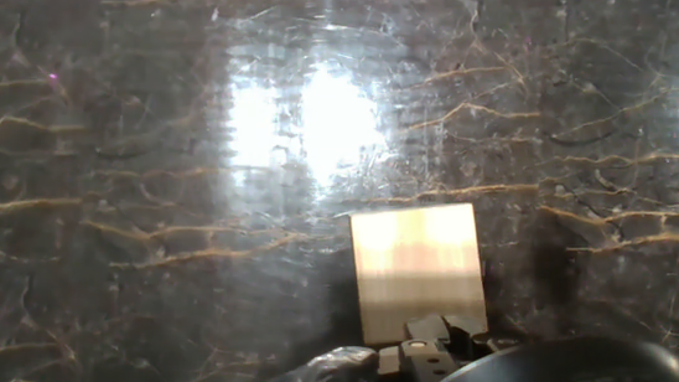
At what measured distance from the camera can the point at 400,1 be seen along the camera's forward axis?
323 mm

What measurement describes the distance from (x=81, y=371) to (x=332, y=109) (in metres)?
0.204

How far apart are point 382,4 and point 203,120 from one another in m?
0.121

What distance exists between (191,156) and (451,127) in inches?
5.86

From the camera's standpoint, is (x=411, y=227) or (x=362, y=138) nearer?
(x=411, y=227)

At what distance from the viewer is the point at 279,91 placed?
1.054ft

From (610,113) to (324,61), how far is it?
166 millimetres

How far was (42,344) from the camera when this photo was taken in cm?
31.6

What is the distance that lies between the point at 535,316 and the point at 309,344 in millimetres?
130

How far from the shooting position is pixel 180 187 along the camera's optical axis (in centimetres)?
31.9

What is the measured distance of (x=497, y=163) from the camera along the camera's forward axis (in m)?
0.320

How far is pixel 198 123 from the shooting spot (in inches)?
12.60

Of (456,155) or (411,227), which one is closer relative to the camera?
(411,227)

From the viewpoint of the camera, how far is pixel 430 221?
10.37 inches

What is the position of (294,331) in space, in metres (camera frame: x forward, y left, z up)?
(0.316, 0.026, -0.080)

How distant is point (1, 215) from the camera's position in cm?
31.7

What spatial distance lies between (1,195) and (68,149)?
0.045 metres

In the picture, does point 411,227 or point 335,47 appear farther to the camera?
point 335,47

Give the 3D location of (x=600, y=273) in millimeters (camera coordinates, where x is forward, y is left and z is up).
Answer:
(319, -149, -47)

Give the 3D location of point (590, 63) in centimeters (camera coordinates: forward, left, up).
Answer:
(32.3, -14.3, 7.3)

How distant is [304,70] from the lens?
32.2 cm
